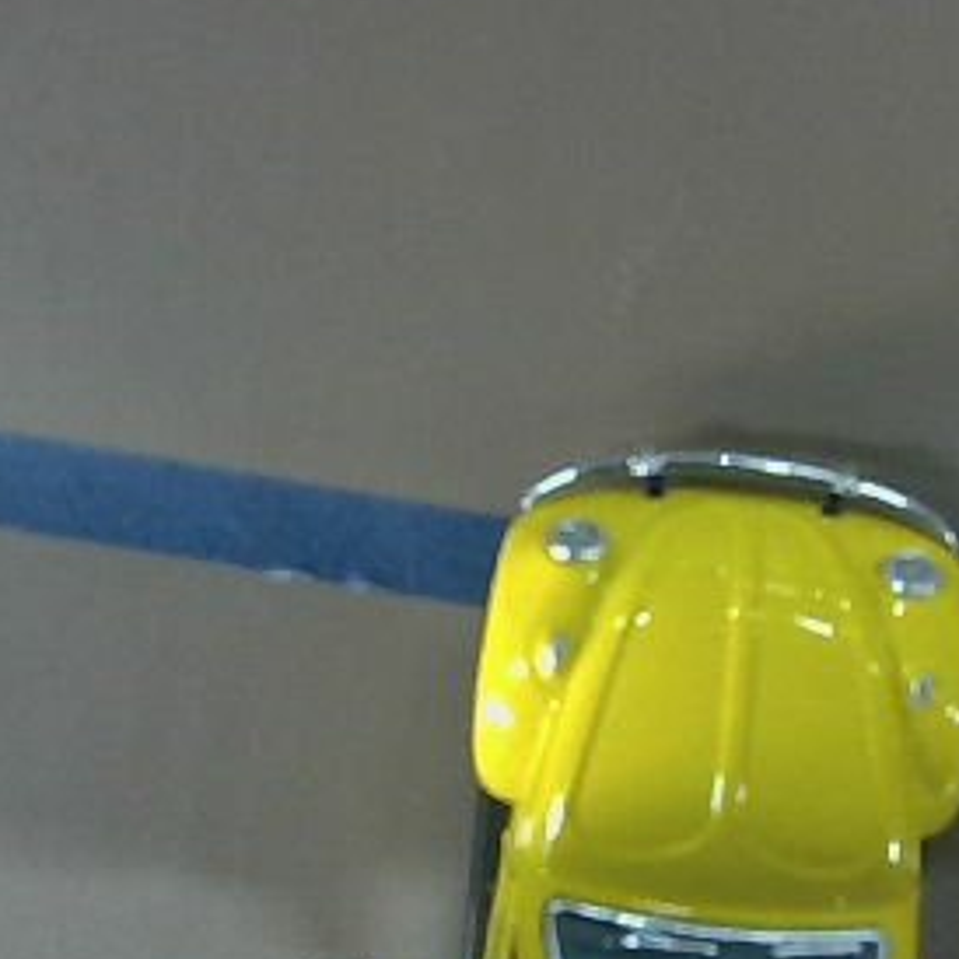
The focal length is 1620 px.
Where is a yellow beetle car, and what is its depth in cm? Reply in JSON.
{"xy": [733, 642], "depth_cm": 14.3}
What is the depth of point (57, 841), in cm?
17.3
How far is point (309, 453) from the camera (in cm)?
16.8
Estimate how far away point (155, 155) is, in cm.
16.4
